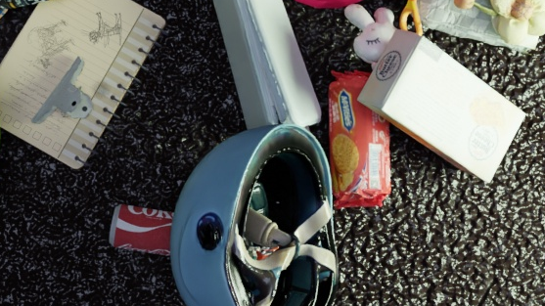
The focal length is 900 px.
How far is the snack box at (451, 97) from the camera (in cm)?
111.5
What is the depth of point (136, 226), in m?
1.09
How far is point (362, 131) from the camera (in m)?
1.10
